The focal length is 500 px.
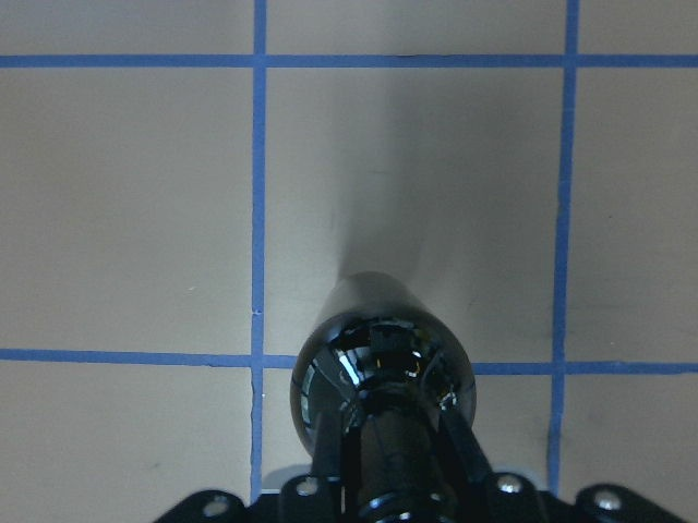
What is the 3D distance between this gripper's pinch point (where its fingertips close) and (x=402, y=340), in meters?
0.041

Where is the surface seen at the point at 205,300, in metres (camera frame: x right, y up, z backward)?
(-0.121, -0.032, -0.410)

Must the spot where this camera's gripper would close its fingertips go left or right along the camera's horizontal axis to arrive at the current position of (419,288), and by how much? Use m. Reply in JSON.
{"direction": "right", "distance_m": 0.041}

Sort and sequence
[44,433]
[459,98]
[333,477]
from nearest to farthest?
[333,477], [459,98], [44,433]

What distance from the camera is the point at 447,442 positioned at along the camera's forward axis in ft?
0.474

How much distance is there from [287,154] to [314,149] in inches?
0.86

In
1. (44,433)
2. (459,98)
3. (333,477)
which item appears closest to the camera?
(333,477)

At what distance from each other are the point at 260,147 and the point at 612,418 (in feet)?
1.171

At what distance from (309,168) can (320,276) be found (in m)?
0.086

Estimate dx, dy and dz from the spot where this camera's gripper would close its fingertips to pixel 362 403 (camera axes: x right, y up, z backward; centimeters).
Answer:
(-0.9, 1.2, -0.2)

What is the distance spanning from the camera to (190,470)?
42.1cm

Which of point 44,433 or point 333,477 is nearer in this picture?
point 333,477

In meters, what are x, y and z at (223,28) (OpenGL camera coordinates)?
(-0.102, 0.182, -0.395)

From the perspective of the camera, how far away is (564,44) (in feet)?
1.269

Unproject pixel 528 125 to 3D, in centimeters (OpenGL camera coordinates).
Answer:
(13.6, 10.5, -39.2)

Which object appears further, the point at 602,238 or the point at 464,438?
the point at 602,238

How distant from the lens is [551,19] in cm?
38.6

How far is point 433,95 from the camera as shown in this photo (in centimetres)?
39.3

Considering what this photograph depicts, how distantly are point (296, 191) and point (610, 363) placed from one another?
0.939 ft

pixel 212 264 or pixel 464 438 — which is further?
pixel 212 264

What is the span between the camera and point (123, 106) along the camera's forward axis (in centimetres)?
40.1

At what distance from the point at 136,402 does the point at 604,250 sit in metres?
0.399

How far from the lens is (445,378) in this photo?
0.618ft

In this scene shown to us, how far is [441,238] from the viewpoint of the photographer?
400 mm

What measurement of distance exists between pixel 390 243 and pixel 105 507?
32.8cm

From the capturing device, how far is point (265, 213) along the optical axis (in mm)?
404

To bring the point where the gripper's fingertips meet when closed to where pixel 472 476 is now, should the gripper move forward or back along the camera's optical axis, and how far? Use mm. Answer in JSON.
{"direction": "back", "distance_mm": 39}
